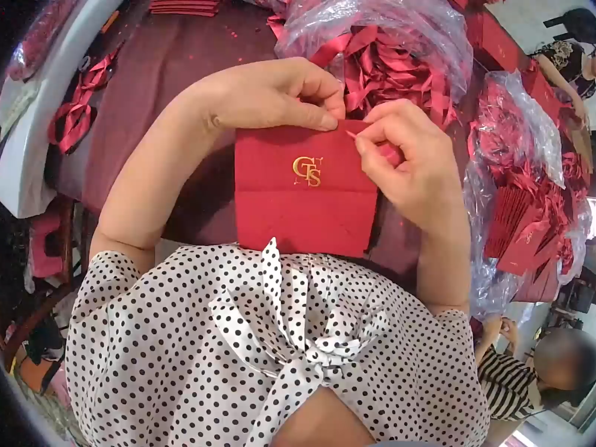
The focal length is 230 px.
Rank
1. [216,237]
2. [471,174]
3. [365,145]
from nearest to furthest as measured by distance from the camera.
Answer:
[365,145] → [216,237] → [471,174]

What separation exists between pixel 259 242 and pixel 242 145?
0.095 m

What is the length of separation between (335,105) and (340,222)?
4.53 inches

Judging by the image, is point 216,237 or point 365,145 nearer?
point 365,145

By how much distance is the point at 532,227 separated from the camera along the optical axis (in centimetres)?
26.5

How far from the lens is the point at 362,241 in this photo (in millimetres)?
242

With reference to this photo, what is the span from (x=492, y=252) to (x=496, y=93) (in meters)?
0.333

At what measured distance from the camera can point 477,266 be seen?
1.028 ft

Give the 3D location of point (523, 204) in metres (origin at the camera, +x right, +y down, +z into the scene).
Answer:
(0.410, -0.036, 0.263)

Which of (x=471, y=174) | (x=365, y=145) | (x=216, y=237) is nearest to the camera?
(x=365, y=145)

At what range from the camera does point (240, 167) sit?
0.201 meters

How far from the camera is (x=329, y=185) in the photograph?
0.216 meters

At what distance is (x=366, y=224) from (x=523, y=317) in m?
3.522

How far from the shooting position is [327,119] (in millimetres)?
170

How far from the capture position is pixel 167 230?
10.47 inches

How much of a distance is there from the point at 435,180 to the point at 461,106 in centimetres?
33.8

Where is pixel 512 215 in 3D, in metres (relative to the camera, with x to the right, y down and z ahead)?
(0.402, -0.015, 0.288)

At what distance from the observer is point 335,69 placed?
22.1 centimetres

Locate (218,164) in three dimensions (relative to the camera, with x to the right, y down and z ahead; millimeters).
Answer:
(-96, -69, 256)

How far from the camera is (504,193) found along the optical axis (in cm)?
30.9

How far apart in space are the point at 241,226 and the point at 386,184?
139 millimetres

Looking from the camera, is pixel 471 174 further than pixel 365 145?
Yes
